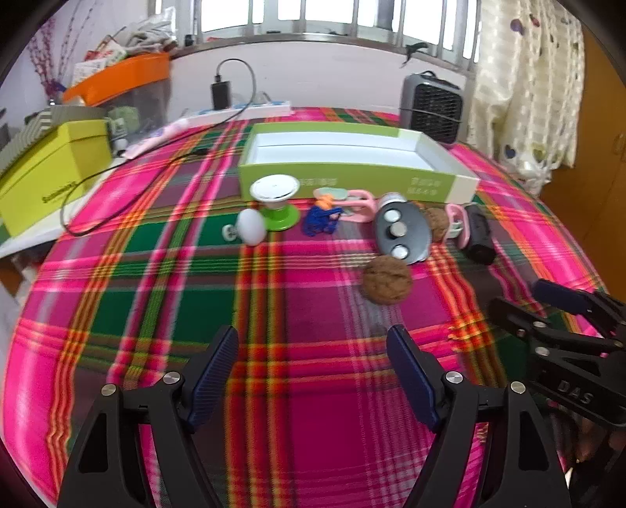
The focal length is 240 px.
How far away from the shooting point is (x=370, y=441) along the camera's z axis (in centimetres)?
8.4

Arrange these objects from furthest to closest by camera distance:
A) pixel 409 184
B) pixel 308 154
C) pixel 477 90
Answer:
pixel 477 90 → pixel 308 154 → pixel 409 184

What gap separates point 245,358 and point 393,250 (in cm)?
11.3

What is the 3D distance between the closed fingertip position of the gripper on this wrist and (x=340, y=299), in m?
0.023

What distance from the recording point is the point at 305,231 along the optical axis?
173 millimetres

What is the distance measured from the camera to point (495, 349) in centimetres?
11.2

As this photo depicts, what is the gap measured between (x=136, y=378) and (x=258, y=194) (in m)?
0.139

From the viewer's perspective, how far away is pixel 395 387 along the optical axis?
0.102 metres

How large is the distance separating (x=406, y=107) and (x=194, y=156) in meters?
0.334

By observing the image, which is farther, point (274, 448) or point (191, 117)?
point (191, 117)

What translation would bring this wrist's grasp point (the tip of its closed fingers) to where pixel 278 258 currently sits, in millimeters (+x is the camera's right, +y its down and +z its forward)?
(-22, -39, 27)

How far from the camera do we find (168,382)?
0.065 m

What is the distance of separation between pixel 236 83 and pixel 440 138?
52.4 cm

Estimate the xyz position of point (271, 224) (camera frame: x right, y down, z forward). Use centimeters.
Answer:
(-3.1, -3.1, 17.5)

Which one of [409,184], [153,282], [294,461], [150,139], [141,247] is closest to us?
[294,461]

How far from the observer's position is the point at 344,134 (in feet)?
0.950

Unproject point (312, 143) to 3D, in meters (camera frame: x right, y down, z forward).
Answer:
(-0.001, -0.165, 0.295)

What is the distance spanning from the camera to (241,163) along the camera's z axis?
179 mm

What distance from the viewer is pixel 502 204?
0.241 m

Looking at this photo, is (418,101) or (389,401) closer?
(389,401)

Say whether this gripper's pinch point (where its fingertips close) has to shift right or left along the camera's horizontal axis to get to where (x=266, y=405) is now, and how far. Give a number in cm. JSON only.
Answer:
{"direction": "left", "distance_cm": 2.1}

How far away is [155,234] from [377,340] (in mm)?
187

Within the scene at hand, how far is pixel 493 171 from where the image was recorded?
329mm

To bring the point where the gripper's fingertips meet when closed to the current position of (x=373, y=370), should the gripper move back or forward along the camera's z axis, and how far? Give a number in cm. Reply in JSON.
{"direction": "back", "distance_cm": 2.2}

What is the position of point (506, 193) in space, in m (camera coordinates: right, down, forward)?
(0.299, -0.112, 0.270)

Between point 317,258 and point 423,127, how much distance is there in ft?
1.073
